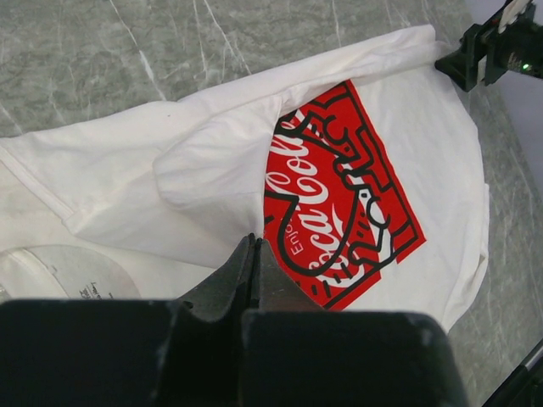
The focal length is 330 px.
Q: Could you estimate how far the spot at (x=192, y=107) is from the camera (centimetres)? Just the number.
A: 33.4
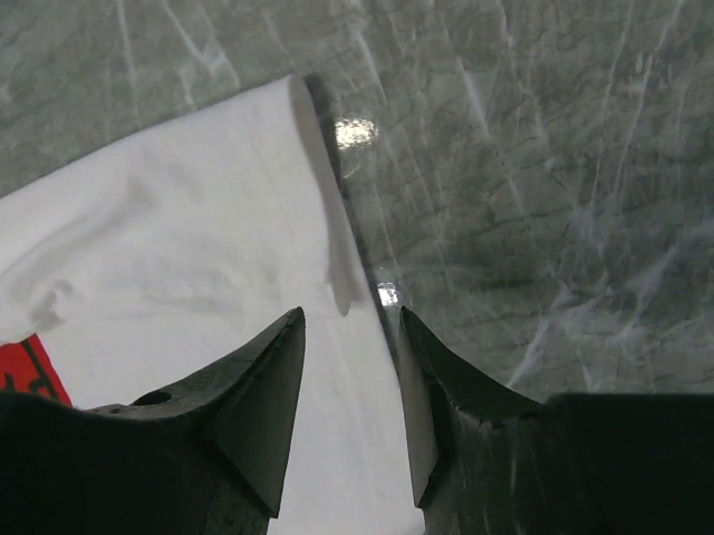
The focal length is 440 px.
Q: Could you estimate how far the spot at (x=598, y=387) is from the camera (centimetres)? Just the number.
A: 16.1
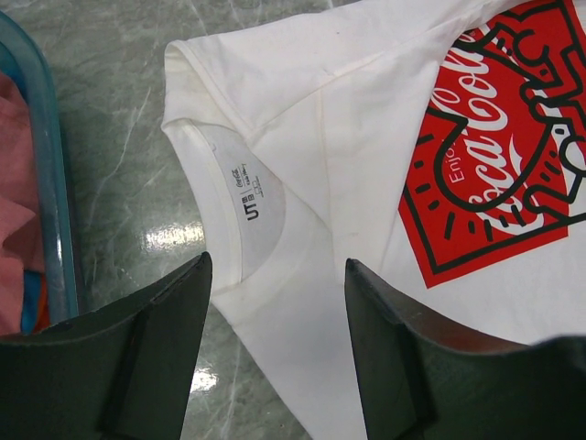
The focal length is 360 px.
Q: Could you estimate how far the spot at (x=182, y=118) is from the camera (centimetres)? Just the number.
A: 31.0
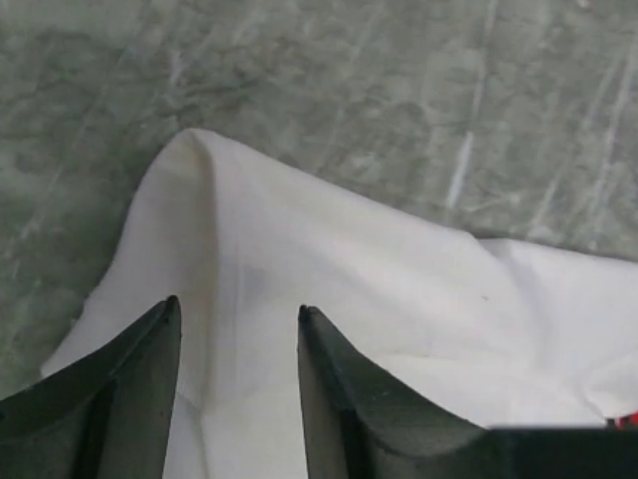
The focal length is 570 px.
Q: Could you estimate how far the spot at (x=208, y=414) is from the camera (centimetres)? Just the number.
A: 21.0
